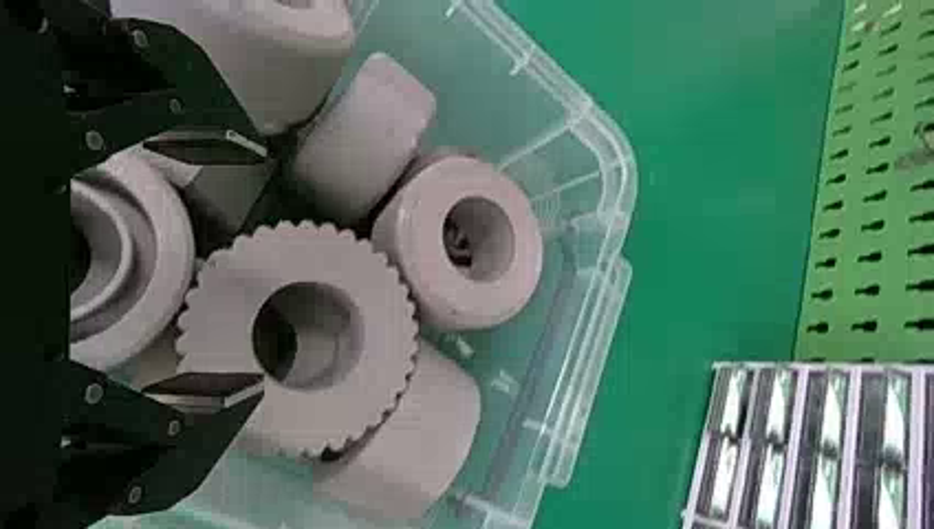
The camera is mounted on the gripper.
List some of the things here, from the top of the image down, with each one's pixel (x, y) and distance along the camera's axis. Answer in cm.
1. white plastic cylinder: [280, 60], 19.8 cm
2. clear plastic bin: [501, 100], 29.4 cm
3. white plastic ring: [357, 150], 25.0 cm
4. white plastic ring: [161, 234], 19.6 cm
5. white plastic ring: [463, 236], 31.6 cm
6. white plastic ring: [109, 236], 20.2 cm
7. green perforated panel: [869, 292], 58.7 cm
8. white plastic gear: [373, 364], 23.3 cm
9. white plastic ring: [399, 470], 23.4 cm

